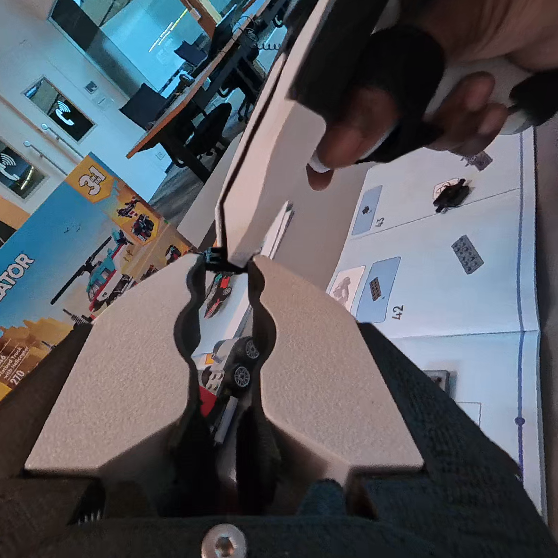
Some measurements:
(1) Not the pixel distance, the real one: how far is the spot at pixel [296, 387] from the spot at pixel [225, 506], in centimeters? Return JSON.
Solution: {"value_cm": 19.0}
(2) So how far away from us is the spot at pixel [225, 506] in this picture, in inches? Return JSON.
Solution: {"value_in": 8.8}
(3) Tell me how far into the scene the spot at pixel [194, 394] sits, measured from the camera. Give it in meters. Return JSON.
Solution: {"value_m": 0.074}
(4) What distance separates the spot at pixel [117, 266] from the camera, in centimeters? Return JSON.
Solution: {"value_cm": 39.0}
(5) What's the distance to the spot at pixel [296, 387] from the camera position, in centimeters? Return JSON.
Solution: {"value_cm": 7.8}
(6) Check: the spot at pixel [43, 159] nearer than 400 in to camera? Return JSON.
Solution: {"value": true}
